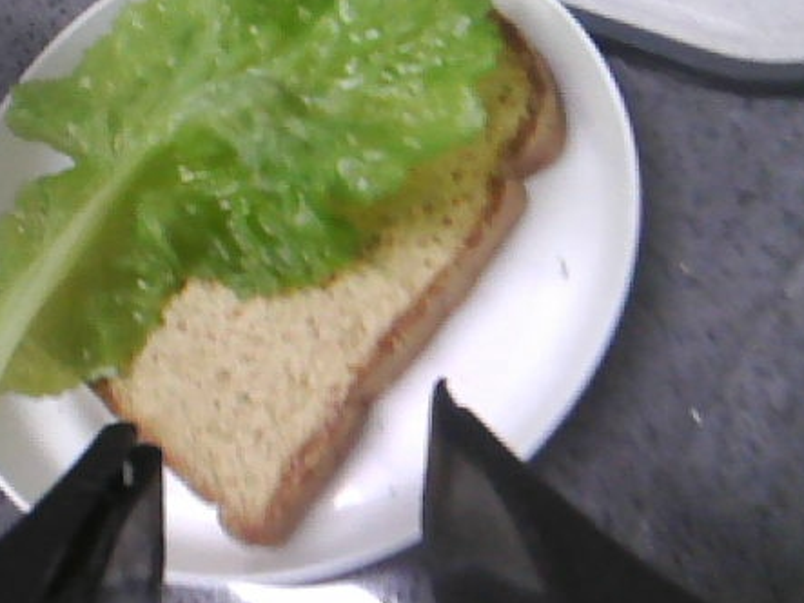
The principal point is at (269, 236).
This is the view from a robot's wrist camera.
How far is the bread from the fingertips along the camera's axes (x right, y down, z forward)? Express x, y, z in centimeters as the signed offset from the fingertips to it.
[-0.7, 0.3, 8.9]
